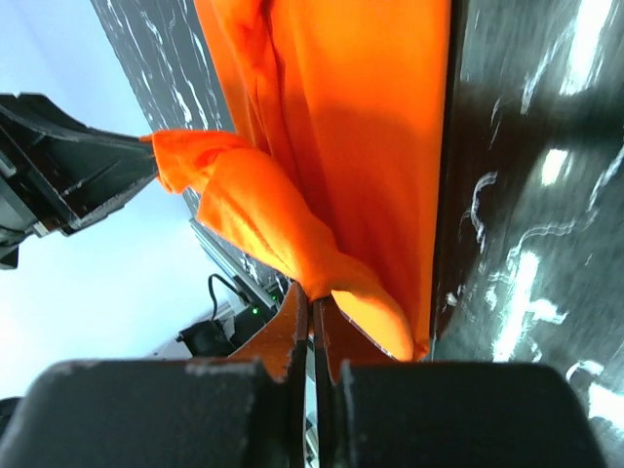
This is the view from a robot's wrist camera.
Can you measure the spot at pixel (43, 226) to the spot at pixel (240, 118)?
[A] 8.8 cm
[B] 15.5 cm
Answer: [B]
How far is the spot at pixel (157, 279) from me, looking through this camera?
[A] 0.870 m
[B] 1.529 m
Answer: [A]
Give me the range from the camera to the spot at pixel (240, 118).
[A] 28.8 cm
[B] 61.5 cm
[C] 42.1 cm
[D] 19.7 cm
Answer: [A]
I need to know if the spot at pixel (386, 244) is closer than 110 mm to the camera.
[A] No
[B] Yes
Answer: [A]
